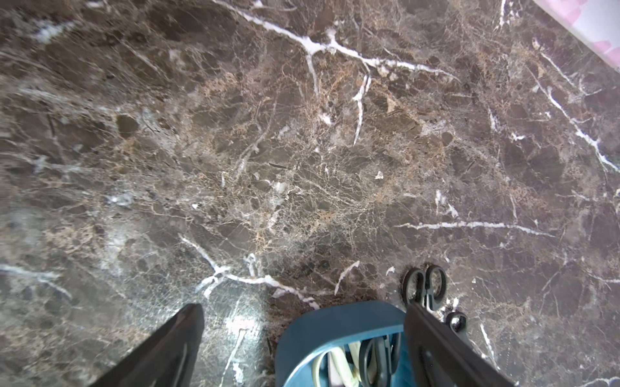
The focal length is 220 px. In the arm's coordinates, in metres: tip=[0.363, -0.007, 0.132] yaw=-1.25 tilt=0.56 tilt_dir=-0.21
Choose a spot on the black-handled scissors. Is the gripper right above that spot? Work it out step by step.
Black-handled scissors: at (418, 280)
Going straight down, the gripper lands at: (265, 249)
Error right in the picture ≈ 0.179 m
Error up in the picture ≈ -0.046 m
Picture right, in the arm's axes = (cos(yaw), sin(yaw)) = (cos(-1.25), sin(-1.25)) = (0.315, -0.949)
Picture up, in the arm's axes = (-sin(yaw), cos(yaw)) = (0.949, 0.315)
Move = error right * picture right + error up * picture up = 0.179 * (0.315, -0.949) + (-0.046) * (0.949, 0.315) = (0.013, -0.184) m
Target = tip + move = (0.363, -0.007) + (0.013, -0.184) = (0.376, -0.191) m
Distance to move = sqrt(0.013^2 + (-0.184)^2) = 0.184 m
Lined up (within 0.02 m)? 0.184 >= 0.02, so no
